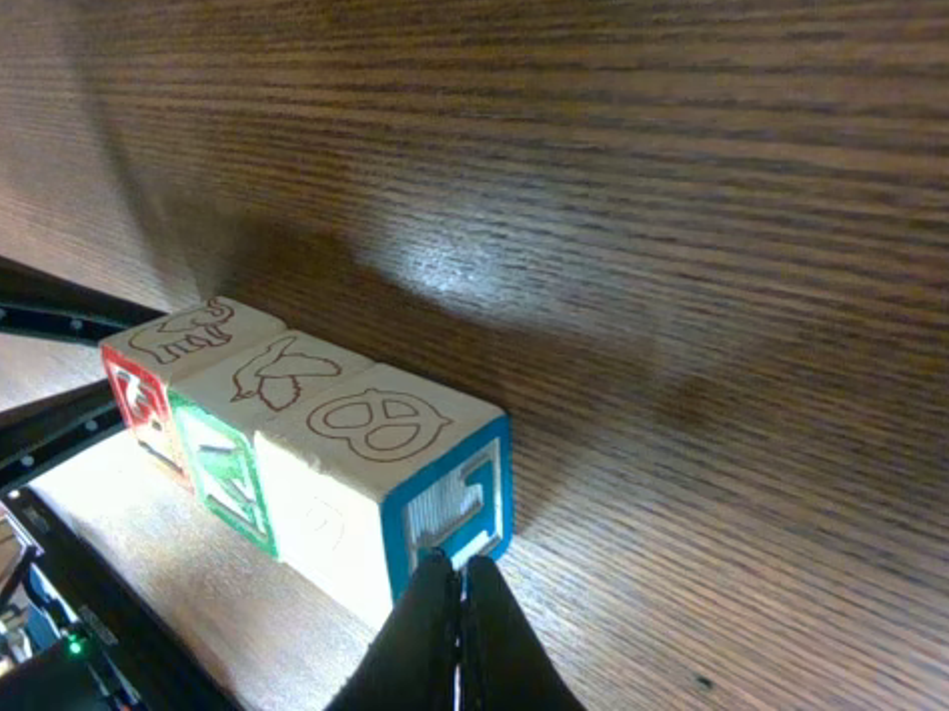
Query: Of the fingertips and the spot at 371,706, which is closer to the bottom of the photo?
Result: The spot at 371,706.
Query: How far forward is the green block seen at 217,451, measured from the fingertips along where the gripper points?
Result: About 2.9 centimeters.
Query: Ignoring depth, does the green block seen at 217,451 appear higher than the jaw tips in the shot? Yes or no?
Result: Yes.
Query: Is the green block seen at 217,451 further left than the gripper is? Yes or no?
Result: yes
